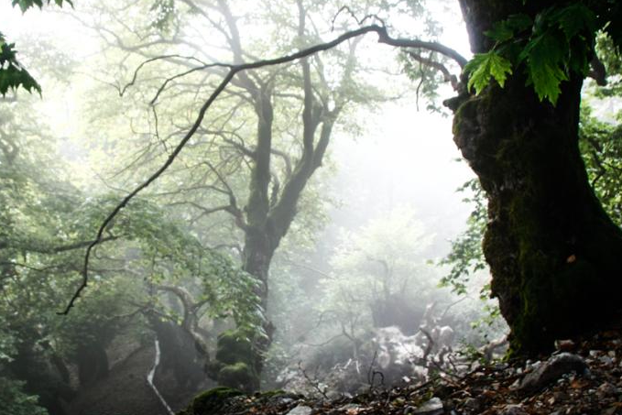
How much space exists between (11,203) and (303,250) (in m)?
28.8

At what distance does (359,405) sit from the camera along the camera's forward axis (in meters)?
3.59

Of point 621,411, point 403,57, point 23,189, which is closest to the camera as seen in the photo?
point 621,411

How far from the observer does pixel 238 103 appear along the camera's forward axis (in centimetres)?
1494

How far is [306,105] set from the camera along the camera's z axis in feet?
46.1

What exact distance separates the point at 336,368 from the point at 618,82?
1578 centimetres

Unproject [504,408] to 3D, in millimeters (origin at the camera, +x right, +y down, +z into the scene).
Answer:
(1020, 1069, 2817)

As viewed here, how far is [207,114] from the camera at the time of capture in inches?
626

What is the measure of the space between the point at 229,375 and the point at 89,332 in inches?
346

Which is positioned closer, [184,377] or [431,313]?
[184,377]

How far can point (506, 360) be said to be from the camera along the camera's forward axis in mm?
3691

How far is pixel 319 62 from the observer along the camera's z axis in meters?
15.1

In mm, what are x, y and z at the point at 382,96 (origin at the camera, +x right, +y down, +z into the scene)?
(2276, -3613, 16429)

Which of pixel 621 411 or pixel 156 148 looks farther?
pixel 156 148

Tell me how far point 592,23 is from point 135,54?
1592 cm

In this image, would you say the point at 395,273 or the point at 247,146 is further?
the point at 395,273

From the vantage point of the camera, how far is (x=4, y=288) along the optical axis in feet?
37.3

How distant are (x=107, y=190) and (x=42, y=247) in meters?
7.35

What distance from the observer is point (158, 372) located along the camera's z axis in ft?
56.6

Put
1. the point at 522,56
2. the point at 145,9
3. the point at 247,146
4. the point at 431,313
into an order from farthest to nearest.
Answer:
the point at 431,313 → the point at 247,146 → the point at 145,9 → the point at 522,56

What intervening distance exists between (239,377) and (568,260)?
7802mm

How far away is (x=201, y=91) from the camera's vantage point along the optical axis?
1503 centimetres

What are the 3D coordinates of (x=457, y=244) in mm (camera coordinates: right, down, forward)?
(2369, 592, 8481)
